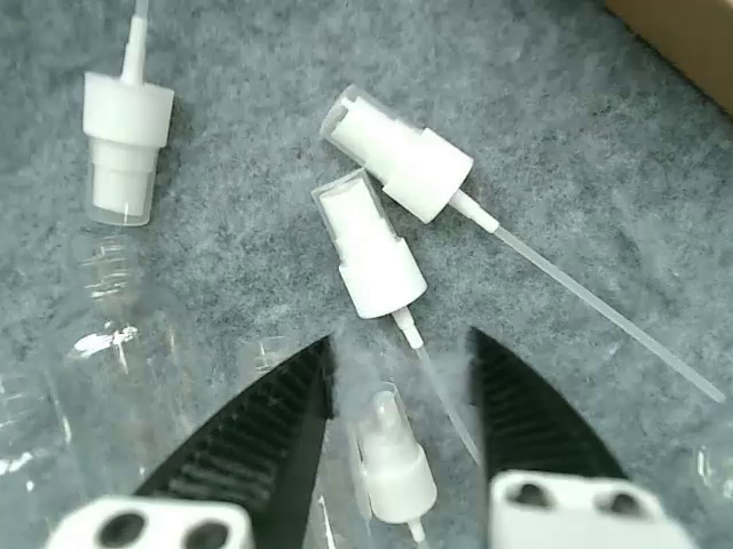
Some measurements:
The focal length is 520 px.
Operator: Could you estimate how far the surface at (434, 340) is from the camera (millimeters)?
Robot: about 172 millimeters
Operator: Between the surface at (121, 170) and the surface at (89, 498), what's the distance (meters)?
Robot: about 0.125 meters
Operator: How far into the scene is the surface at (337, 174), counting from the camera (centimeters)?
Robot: about 16.1 centimeters
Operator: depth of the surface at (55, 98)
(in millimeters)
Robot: about 160 millimeters
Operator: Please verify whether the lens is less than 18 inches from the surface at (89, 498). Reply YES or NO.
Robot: YES
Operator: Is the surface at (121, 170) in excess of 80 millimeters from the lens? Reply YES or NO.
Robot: YES
